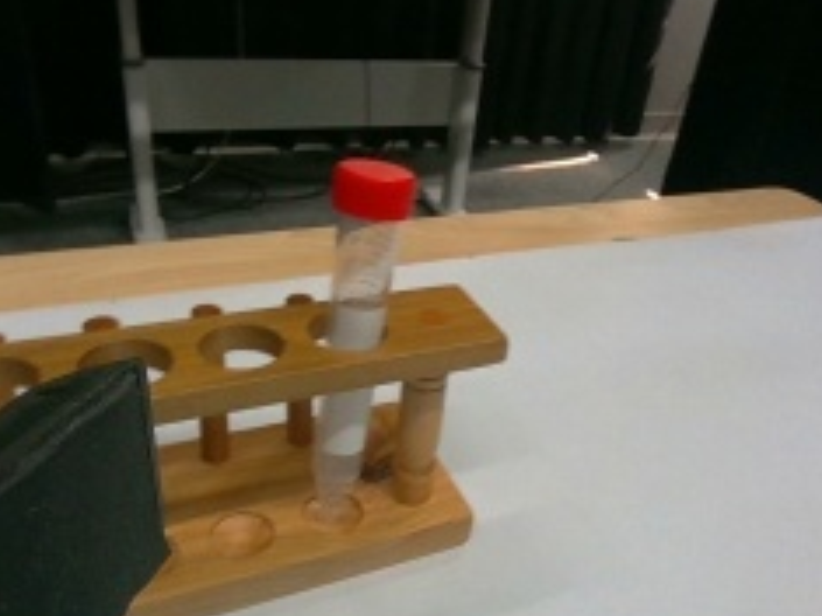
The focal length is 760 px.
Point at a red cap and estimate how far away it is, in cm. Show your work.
Pixel: (372, 183)
Edges: (334, 189), (414, 189)
Span in pixels = 414 - 334 = 80 px
True span ≈ 2.1 cm
Distance = focal length · true span / span in pixels = 760 · 2.1 / 80 = 19.9 cm
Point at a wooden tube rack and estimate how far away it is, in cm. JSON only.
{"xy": [260, 551], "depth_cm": 23.9}
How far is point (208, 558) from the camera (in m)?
0.233
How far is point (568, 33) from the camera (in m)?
2.357
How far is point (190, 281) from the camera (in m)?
0.432
